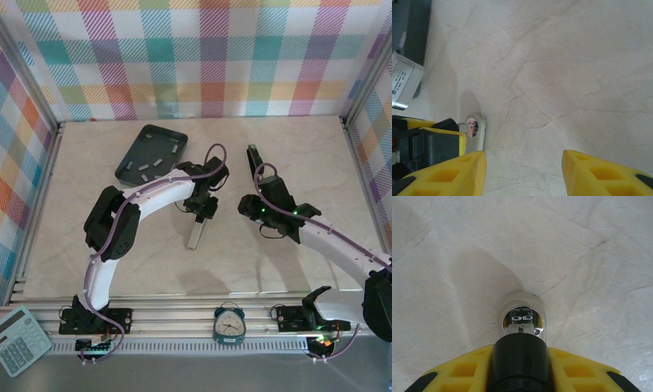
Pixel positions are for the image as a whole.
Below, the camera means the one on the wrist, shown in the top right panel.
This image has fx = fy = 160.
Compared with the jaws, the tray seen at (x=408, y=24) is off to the left.
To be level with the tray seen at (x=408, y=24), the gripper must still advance 25 centimetres.
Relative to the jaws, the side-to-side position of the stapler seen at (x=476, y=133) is 7 centimetres to the left.
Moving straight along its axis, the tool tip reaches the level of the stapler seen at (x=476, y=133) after 12 centimetres.
